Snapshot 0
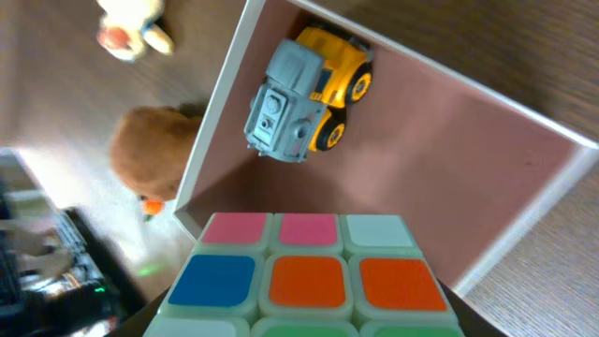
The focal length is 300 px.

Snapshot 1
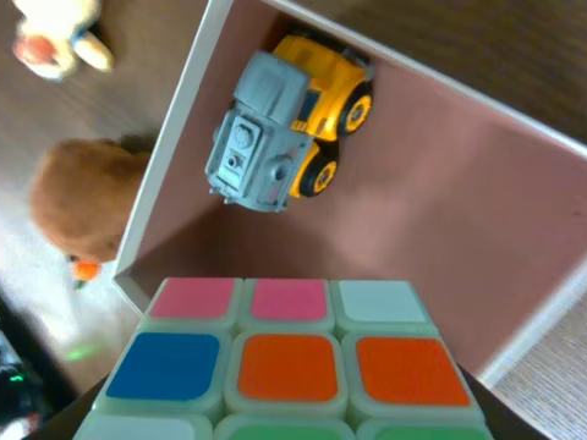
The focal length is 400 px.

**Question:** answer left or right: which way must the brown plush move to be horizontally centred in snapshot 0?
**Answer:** right

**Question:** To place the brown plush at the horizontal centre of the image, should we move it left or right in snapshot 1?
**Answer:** right

